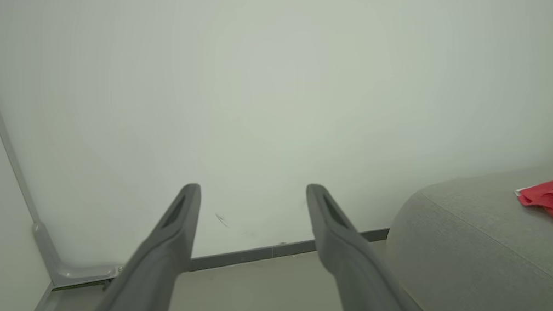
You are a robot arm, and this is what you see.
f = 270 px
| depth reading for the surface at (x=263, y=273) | 825 mm |
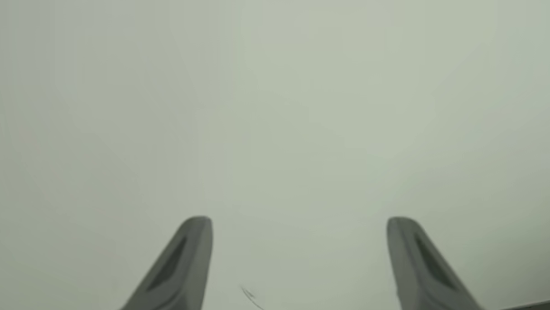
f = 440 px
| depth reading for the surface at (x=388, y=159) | 706 mm |
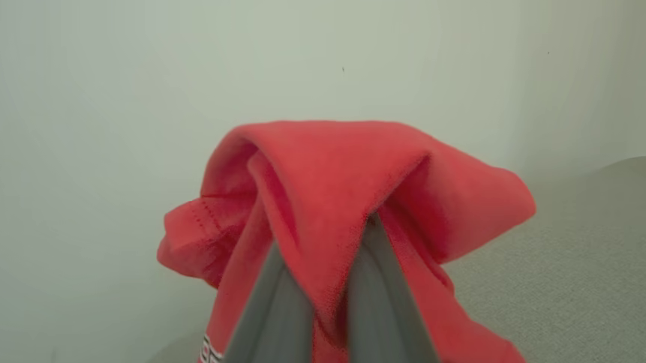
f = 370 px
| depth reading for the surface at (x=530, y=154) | 828 mm |
